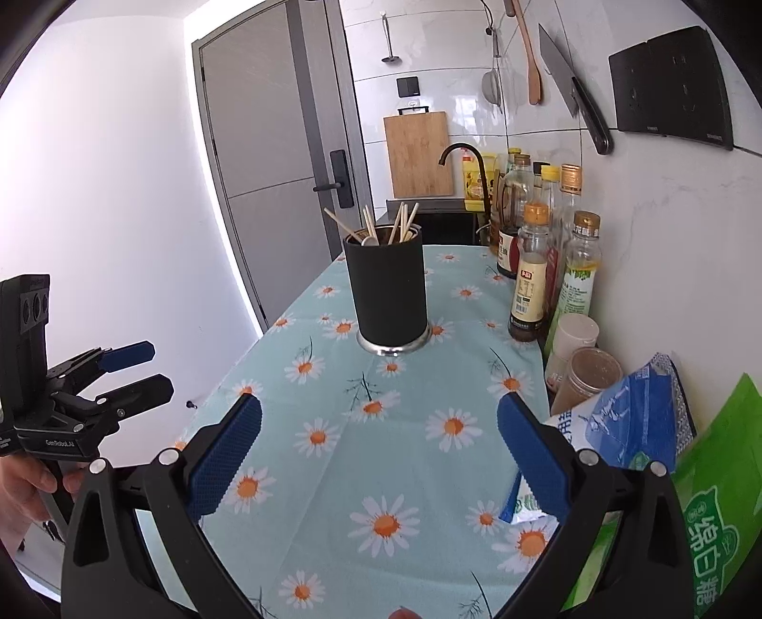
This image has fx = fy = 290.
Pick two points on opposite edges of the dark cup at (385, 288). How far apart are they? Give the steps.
Real size: about 18.3 cm
Edge pixels: (381, 226), (390, 347)
Size in the image = sqrt((390 - 381)^2 + (347 - 226)^2) = 121 px
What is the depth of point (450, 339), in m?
0.437
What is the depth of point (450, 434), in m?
0.298
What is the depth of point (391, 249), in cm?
35.1
